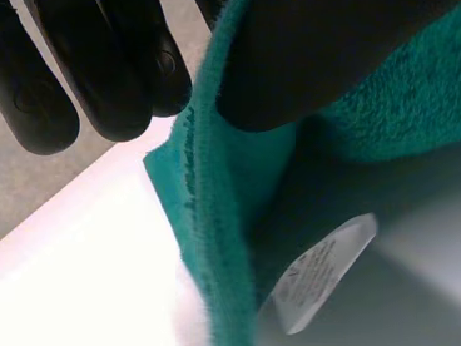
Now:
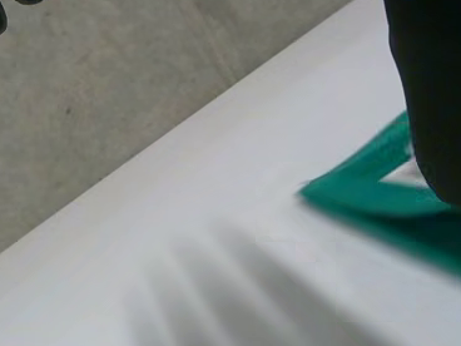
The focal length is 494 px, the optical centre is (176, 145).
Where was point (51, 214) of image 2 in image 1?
[94, 160]
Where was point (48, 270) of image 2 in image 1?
[98, 207]
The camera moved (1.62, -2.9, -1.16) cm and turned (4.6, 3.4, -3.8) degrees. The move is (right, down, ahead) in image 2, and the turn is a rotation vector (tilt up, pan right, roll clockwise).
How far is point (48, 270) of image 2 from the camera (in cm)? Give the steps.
Match in image 1: (98, 207)
Lens distortion: small
Corrected for the turn = (98, 207) rotated by (-4.6, -3.4, 3.8) degrees = (61, 242)
Disparity in y = 242 - 270 = -28 px
Pixels from centre = 242 - 145 = 97 px
Depth = (focal length * move down - pixels from centre * move ahead) / disparity = (494 * (-2.9) - 97 * (-1.16)) / (-28) = (-1432.6 - (-112.52)) / (-28) = -1320.08 / (-28) = 47.1 cm
